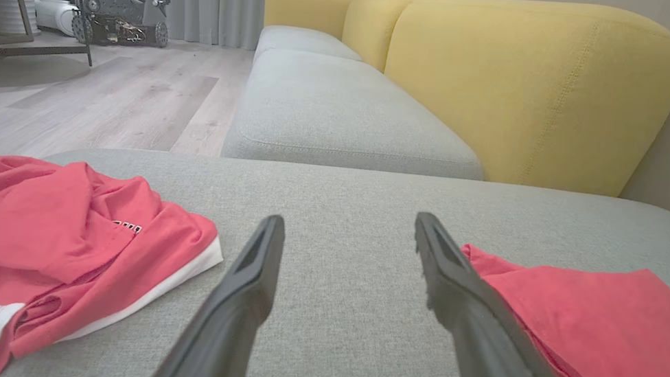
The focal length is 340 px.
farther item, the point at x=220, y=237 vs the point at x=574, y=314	the point at x=220, y=237
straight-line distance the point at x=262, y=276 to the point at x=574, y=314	0.24 metres
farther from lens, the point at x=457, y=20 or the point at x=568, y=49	the point at x=457, y=20
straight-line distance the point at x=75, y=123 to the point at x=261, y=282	1.63 metres
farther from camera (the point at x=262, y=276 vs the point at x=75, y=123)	the point at x=75, y=123
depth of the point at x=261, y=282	0.08 metres
